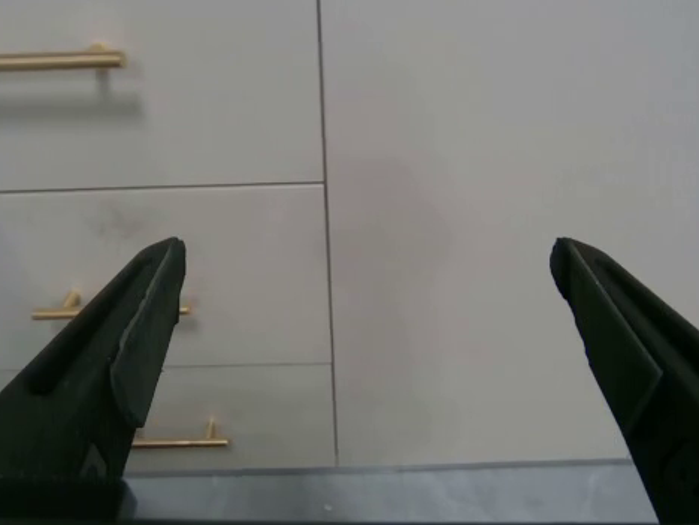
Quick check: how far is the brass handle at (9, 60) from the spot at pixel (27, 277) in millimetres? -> about 223 mm
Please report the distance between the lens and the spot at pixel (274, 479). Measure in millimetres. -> about 771 mm
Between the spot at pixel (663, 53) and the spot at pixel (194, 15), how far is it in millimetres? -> about 324 mm
